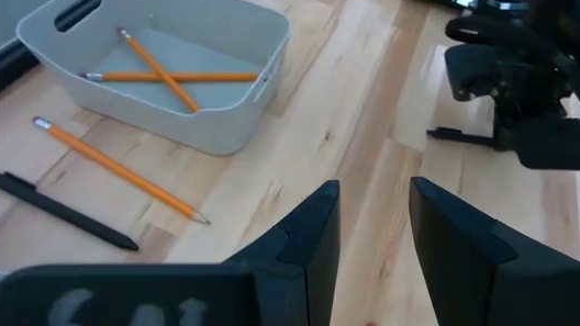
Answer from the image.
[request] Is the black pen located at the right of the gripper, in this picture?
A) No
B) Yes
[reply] A
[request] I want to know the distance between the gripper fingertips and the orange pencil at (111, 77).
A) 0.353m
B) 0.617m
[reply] A
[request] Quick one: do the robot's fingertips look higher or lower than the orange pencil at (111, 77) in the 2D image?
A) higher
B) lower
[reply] B
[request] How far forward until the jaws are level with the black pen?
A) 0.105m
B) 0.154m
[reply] B
